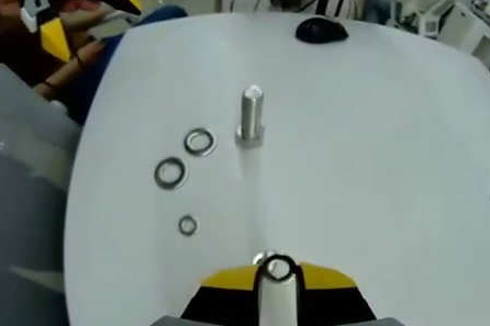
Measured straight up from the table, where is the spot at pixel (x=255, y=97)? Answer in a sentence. It's 6.7 centimetres up.
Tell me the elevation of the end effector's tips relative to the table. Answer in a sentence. I'd estimate 7.0 centimetres.
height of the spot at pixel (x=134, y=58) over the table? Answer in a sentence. It's 0.0 centimetres up.
